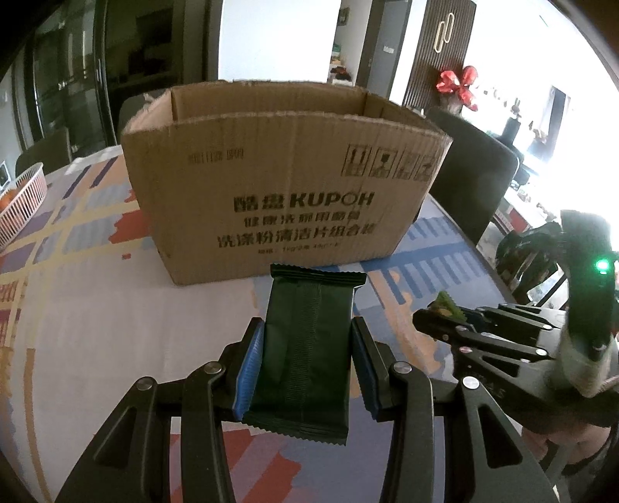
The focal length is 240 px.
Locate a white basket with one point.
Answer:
(19, 201)

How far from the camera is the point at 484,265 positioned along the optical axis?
10.88 inches

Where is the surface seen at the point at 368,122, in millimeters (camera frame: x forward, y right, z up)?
(122, 37, 84)

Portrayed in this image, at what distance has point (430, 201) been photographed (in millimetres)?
360

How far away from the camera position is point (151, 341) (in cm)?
16.5

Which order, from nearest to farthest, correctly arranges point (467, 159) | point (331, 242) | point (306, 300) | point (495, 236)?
point (306, 300)
point (331, 242)
point (467, 159)
point (495, 236)

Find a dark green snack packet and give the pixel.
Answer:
[306,344]

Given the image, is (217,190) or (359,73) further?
(359,73)

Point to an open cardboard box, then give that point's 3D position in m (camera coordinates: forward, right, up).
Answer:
[286,186], at (0.147, -0.013, 0.049)

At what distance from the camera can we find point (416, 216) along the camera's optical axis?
0.223 metres

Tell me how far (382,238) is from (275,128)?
0.149 metres

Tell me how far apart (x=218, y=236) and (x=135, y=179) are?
0.244 feet

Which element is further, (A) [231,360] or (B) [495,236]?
(B) [495,236]

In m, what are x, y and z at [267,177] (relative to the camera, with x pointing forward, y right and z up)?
(0.138, -0.024, 0.052)

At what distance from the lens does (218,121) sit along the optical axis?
101 mm

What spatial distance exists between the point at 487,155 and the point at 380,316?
63.6 cm

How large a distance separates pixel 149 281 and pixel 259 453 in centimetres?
18.5

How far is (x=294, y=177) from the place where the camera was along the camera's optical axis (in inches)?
5.64

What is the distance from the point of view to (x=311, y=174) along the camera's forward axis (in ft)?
0.474

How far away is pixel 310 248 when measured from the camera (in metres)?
0.206
